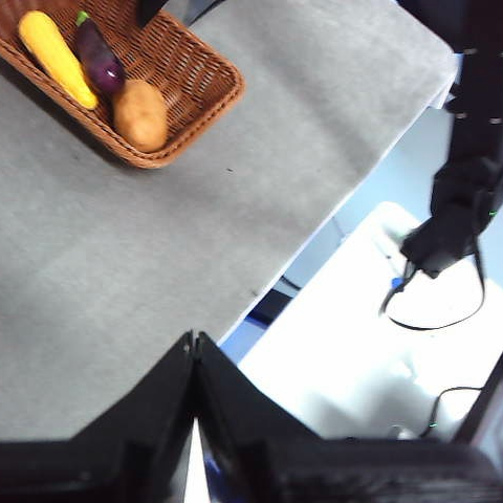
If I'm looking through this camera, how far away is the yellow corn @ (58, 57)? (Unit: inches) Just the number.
20.6
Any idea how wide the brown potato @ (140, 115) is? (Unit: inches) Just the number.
2.4
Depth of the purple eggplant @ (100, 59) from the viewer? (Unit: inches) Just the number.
20.3
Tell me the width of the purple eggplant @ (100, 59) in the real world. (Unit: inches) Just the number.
1.5
